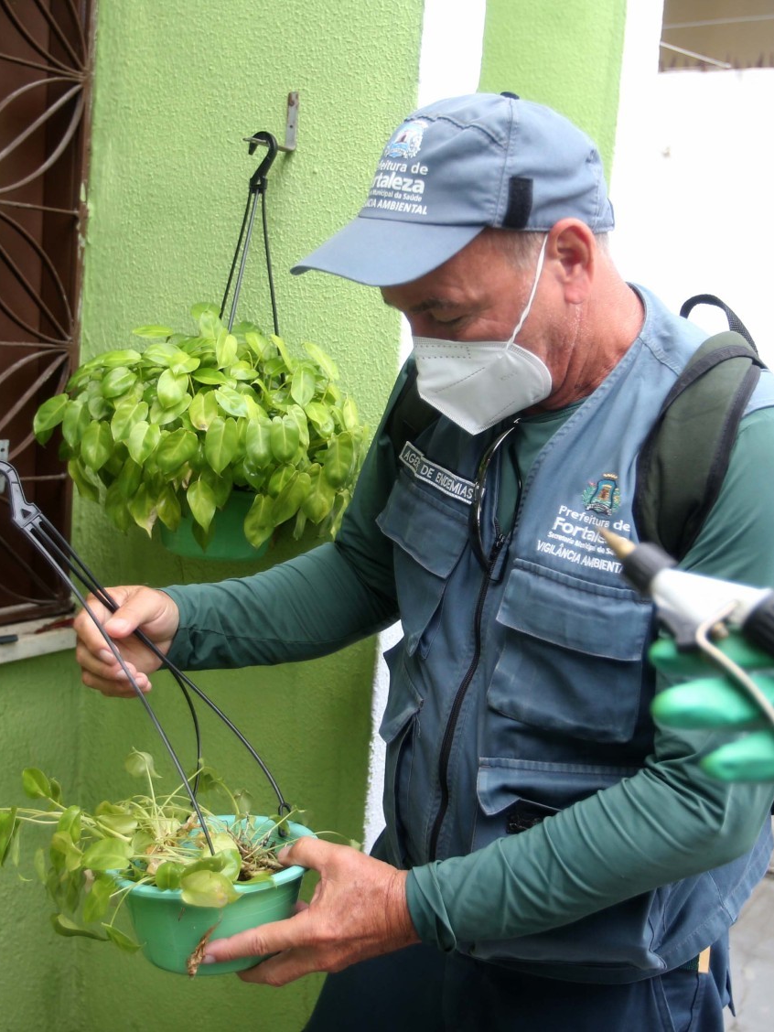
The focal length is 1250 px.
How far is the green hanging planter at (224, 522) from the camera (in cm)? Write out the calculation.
Edge pixels: (162, 541), (268, 541)
Physical span ≈ 18.7 cm
Span in the image = 268 − 162 = 106 px
Distance = focal length × physical span / span in the image = 1250 × 18.7 / 106 = 220.5 cm
